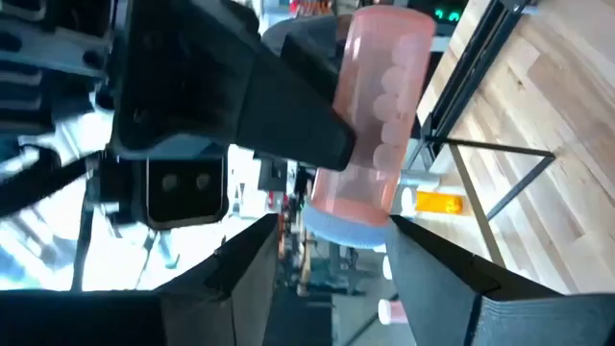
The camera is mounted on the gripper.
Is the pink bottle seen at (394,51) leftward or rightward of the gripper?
Right.
